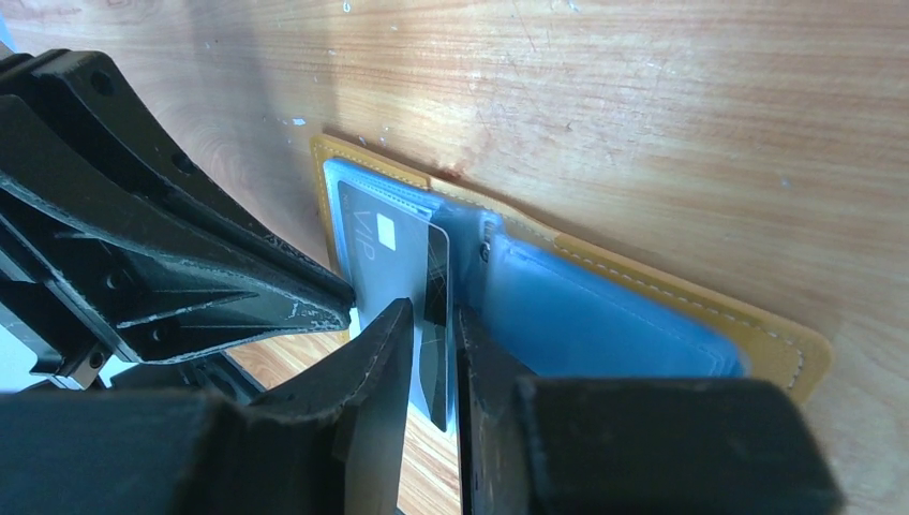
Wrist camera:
tool tip to the card holder at pixel (784, 354) (cm):
9.3
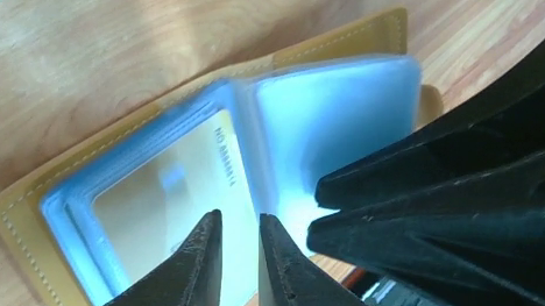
tool tip to the card holder at pixel (76, 210) (cm):
4.7
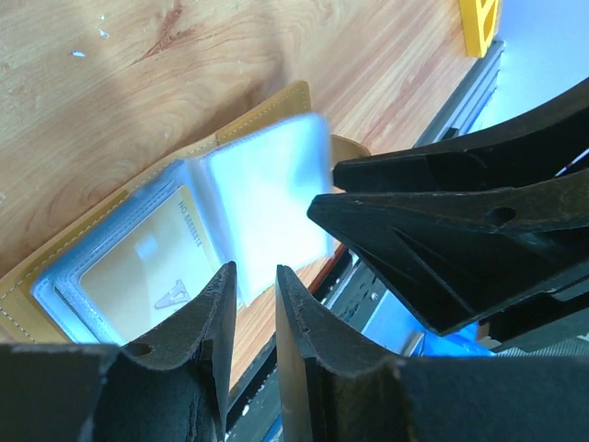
tool tip to the gold credit card at pixel (150, 275) (cm):
4.1
